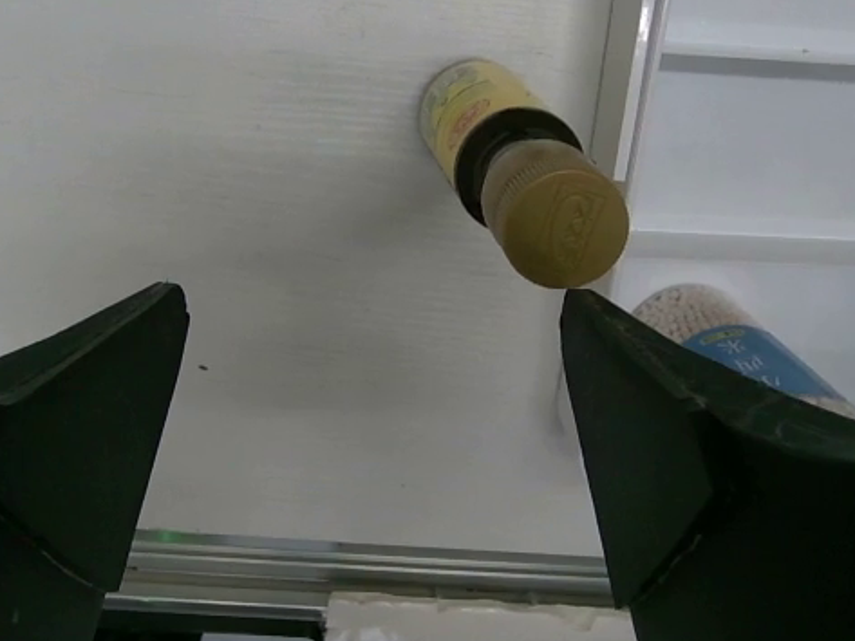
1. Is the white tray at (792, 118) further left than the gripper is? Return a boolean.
False
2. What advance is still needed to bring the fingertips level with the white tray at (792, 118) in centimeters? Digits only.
13.8
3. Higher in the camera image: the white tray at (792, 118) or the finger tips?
The white tray at (792, 118)
